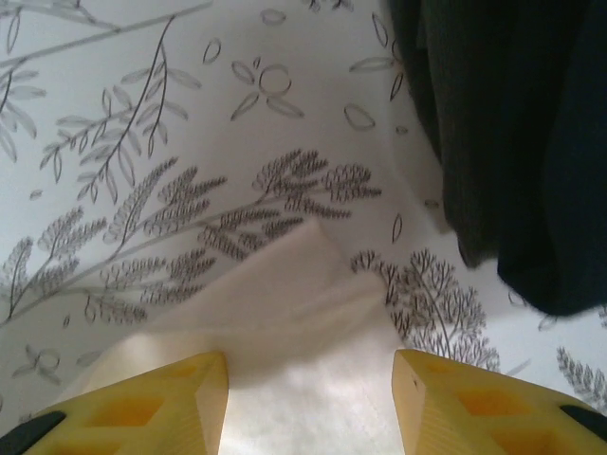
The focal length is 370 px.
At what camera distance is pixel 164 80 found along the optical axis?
3.75 inches

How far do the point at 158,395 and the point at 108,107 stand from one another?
72 mm

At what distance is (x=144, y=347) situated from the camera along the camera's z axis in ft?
0.332

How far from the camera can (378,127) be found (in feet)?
0.326

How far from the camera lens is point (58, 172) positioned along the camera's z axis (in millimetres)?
96

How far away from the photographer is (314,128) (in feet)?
0.323

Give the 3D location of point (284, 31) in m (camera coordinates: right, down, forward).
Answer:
(-0.006, -0.051, 0.096)

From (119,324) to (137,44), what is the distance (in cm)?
7.4

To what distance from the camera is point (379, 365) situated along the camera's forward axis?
0.105 metres

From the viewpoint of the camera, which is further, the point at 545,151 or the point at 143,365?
the point at 143,365

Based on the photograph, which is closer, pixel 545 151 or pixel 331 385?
pixel 545 151

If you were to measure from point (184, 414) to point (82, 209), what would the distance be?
0.207ft

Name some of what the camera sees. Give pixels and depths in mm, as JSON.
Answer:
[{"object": "dark navy t-shirt", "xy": [512, 142], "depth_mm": 70}]

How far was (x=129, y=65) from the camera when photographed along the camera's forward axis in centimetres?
9.4

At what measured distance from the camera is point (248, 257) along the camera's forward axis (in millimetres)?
101

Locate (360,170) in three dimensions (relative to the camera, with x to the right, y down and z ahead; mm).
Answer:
(15, -15, 100)

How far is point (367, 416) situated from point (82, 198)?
3.93 inches
